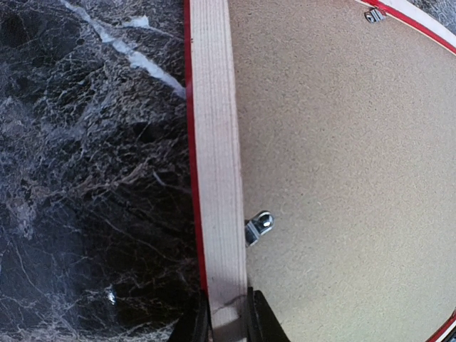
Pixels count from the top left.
the small metal clip at column 260, row 224 offset from gripper (L/R) (metres; positive means right)	+0.014
Cam-frame fingertip up/down to face the small metal clip at column 260, row 224	up
the small metal clip at column 260, row 224 ahead of fingertips along the tool axis (metres)	0.024
